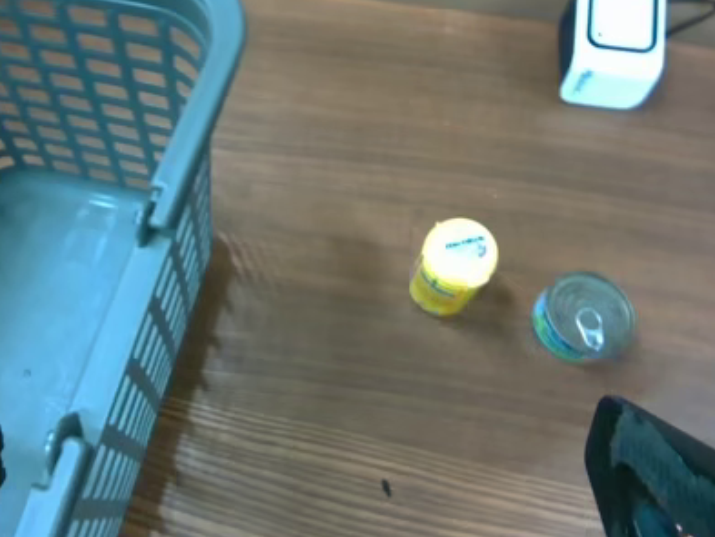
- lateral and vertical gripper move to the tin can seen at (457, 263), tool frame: Right 13 centimeters, then down 16 centimeters.
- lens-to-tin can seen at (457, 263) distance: 46 centimeters.
